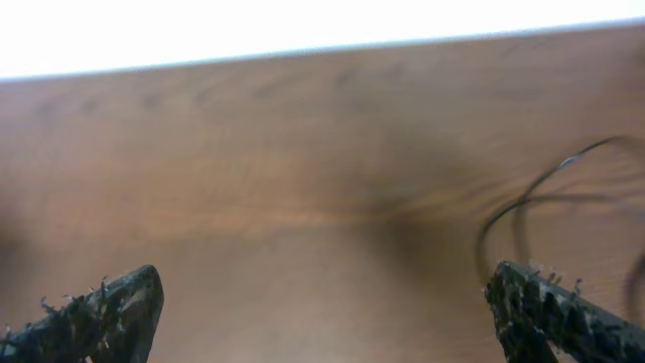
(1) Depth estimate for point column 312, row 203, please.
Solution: I'd say 43.1 cm.
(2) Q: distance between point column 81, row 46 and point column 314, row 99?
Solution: Just about 42.4 cm.
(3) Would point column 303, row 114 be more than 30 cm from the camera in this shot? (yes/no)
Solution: yes
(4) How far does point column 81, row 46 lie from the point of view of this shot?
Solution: 56.6 cm or so.
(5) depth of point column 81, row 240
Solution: 43.4 cm, roughly.
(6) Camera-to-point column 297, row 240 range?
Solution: It's 40.6 cm away.
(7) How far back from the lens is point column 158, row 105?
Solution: Looks like 55.8 cm.
